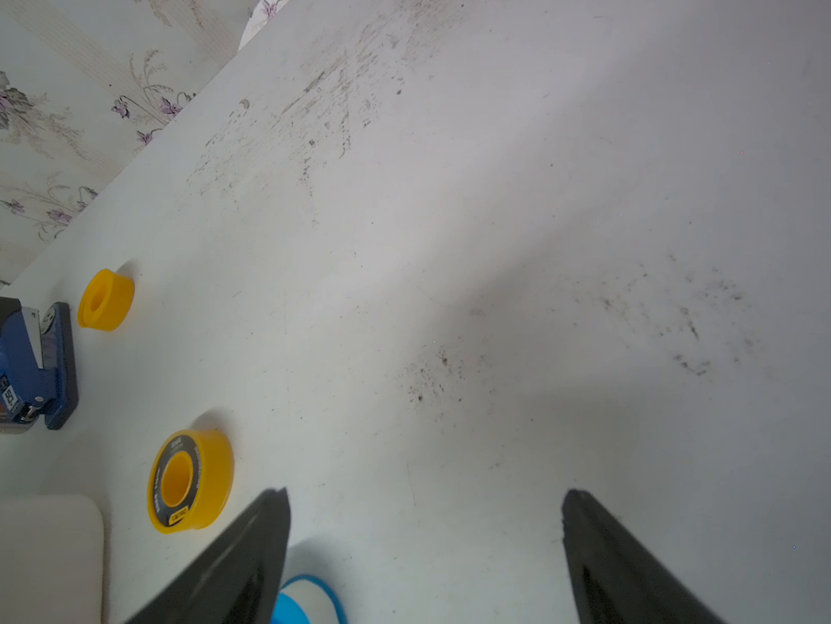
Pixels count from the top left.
**Question:** Is the gripper to the left of the storage box seen at [39, 556] in the image? (yes/no)
**Answer:** no

**Question:** What is the depth gap between the gripper fingertips and the storage box seen at [39, 556], along the approach direction only? I need it in millimeters.
**Answer:** around 65 mm

